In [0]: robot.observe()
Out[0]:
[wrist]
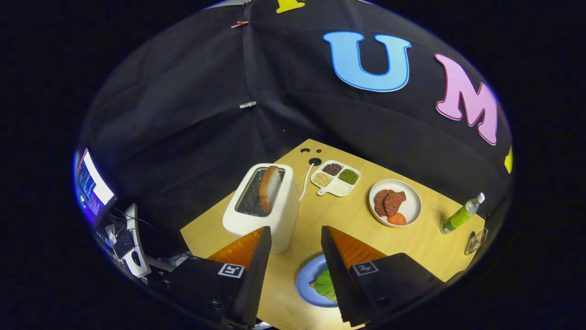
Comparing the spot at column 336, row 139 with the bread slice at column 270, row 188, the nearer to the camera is the bread slice at column 270, row 188.
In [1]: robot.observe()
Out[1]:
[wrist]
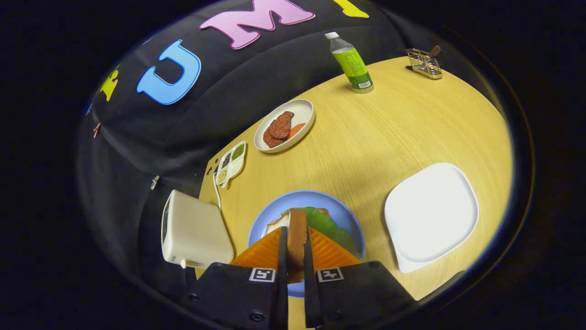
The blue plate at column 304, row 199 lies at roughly 234 millimetres from the camera.
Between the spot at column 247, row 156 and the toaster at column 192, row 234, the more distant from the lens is the spot at column 247, row 156.
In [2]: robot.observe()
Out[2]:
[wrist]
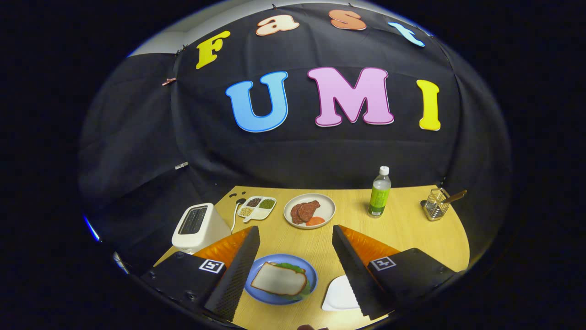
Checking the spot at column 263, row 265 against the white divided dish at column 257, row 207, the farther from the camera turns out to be the white divided dish at column 257, row 207.
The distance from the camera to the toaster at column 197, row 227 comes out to 329 millimetres.
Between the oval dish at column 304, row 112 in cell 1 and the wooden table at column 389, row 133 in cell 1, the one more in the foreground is the wooden table.
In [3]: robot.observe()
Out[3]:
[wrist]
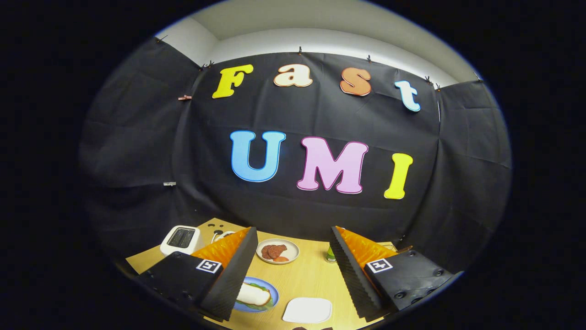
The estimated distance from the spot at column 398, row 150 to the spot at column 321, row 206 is 551 millimetres.
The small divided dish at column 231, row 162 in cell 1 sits 472 millimetres from the camera.
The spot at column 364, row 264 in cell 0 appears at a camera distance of 65 millimetres.
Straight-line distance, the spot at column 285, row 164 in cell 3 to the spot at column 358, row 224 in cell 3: 555 millimetres.
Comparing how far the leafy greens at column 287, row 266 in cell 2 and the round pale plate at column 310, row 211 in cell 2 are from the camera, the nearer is the leafy greens.
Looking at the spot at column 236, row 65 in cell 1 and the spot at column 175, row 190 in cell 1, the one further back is the spot at column 236, row 65 in cell 1.
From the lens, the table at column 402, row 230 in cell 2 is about 367 millimetres away.
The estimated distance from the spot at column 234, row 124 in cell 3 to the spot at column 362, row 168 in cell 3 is 791 millimetres.
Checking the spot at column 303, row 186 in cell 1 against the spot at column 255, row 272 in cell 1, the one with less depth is the spot at column 255, row 272 in cell 1.
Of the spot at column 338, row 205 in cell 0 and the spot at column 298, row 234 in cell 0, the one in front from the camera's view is the spot at column 298, row 234 in cell 0.
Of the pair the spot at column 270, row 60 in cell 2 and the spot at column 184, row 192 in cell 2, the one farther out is the spot at column 184, row 192 in cell 2.
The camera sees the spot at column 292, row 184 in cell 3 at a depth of 782 millimetres.
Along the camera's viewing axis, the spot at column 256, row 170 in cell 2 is 836 millimetres out.
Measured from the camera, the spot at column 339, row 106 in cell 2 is 537 millimetres away.
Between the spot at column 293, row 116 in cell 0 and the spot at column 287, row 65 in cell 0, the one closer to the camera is the spot at column 287, row 65 in cell 0.
